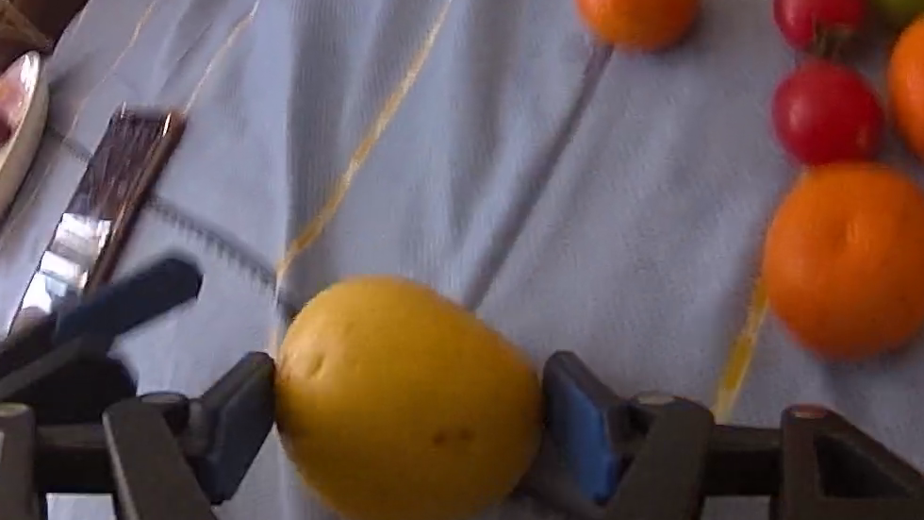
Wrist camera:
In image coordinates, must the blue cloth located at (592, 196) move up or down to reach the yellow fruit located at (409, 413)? down
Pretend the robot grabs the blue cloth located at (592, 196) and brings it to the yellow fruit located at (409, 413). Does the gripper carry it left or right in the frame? left
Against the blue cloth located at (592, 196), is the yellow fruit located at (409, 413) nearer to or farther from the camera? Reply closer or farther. closer
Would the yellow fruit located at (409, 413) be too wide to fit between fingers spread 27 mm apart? yes
